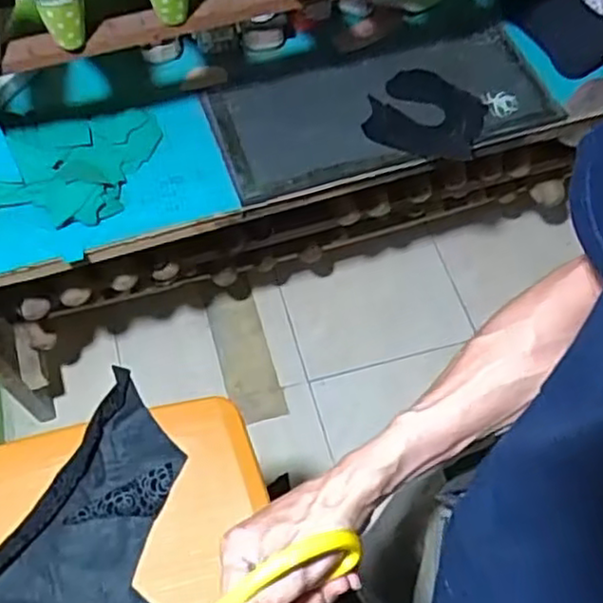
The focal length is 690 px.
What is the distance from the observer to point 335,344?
1659 millimetres

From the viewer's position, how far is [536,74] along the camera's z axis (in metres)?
1.20

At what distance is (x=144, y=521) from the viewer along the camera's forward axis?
2.343 ft

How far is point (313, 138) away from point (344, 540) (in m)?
0.80

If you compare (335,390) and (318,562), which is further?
(335,390)

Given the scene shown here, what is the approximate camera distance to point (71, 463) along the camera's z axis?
742 millimetres

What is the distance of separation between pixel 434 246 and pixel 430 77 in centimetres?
67.0

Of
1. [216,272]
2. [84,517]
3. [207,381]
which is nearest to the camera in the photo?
[84,517]

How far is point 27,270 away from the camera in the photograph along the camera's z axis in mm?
1010

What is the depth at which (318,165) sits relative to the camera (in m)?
1.07

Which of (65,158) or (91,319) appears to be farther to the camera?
(91,319)

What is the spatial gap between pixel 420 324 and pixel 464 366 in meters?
1.21

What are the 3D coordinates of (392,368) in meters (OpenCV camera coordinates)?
(0.211, 0.156, 1.633)

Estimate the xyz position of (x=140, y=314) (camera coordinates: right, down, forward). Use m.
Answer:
(-0.382, 0.031, 1.617)

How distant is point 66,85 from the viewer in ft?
3.68

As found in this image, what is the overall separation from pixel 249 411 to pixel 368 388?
0.921ft

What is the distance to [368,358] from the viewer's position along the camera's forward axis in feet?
5.40

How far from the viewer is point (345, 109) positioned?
45.57 inches

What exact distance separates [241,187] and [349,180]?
0.18 m

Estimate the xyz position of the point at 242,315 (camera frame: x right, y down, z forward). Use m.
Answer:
(-0.143, 0.033, 1.662)

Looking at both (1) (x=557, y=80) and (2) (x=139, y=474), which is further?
(1) (x=557, y=80)

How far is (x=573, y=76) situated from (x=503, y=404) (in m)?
0.95

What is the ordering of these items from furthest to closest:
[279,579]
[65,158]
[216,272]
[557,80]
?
[216,272], [557,80], [65,158], [279,579]
